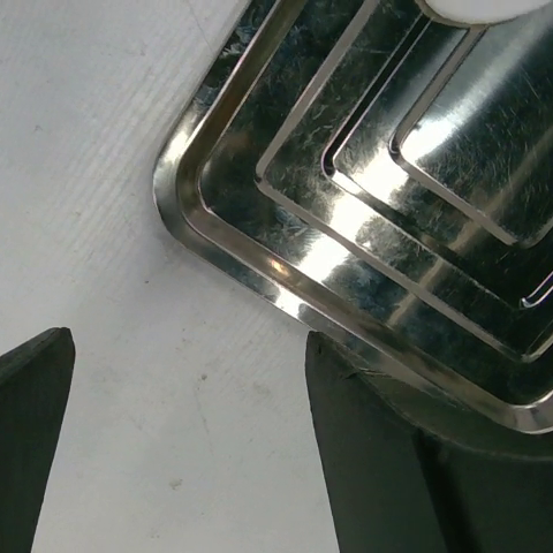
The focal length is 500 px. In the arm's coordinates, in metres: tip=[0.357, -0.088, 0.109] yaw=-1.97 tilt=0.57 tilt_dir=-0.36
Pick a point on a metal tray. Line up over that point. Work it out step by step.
Metal tray: pixel (429, 181)
Where the gripper would land: (201, 259)
Gap right in the picture ≈ 0.105 m
Gap up in the picture ≈ 0.036 m
Picture right, in the arm's axes = (cos(yaw), sin(yaw)) = (cos(-1.97), sin(-1.97)) = (-0.389, -0.921)
Picture up, in the arm's axes = (-sin(yaw), cos(yaw)) = (0.921, -0.389)
Move = gap right · picture right + gap up · picture up = 0.105 · (-0.389, -0.921) + 0.036 · (0.921, -0.389) = (-0.008, -0.111) m
Goal = tip + move = (0.357, -0.088) + (-0.008, -0.111) = (0.349, -0.199) m
Length of the move = √((-0.008)² + (-0.111)²) = 0.111 m
Already lined up (within 0.02 m)? 0.111 ≥ 0.02, so no
